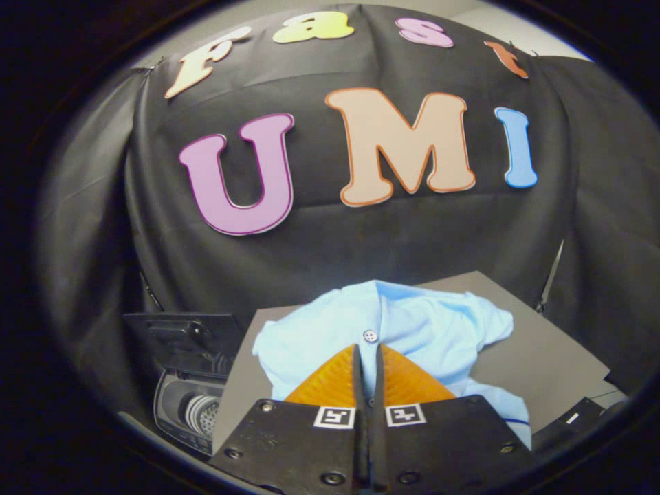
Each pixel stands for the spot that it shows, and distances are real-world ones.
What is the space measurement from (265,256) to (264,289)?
0.112m

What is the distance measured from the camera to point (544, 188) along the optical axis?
0.414m

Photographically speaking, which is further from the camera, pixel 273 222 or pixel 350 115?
pixel 273 222

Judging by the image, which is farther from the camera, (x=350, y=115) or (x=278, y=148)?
(x=278, y=148)

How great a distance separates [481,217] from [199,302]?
883 mm

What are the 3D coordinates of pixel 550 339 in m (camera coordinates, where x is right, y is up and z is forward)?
(0.217, -0.109, 0.124)

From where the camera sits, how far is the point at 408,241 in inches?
20.08

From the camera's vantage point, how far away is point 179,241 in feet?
1.818

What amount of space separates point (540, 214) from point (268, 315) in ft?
2.513

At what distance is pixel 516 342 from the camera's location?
145mm

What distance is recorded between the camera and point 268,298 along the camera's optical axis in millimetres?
611

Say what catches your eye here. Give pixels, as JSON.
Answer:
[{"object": "light blue buttoned shirt", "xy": [400, 326]}, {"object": "grey board", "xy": [544, 371]}, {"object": "small washing machine", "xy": [190, 402]}]

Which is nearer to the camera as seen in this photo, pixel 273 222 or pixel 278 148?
pixel 278 148

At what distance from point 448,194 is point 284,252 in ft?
1.380

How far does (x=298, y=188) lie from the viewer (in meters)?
0.471

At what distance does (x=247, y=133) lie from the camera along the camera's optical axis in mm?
414

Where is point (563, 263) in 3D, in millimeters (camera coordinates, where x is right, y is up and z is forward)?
(959, -65, 552)

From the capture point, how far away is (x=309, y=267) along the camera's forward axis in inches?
22.08
